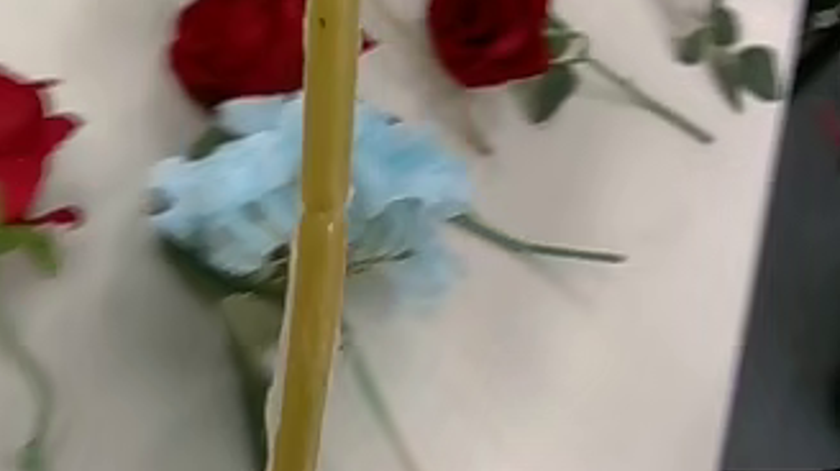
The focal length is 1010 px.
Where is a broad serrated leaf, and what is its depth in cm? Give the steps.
Location: (756, 70)
Opposite edges: (754, 46), (762, 99)
Apparent size = sqrt((762 - 754)**2 + (99 - 46)**2) = 54 px
Real size ~ 4.7 cm
Depth = focal length * real size / apparent size = 1010 * 4.7 / 54 = 87.9 cm
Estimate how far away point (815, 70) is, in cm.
134.4
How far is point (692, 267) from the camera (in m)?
0.699
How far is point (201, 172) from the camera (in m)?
0.410
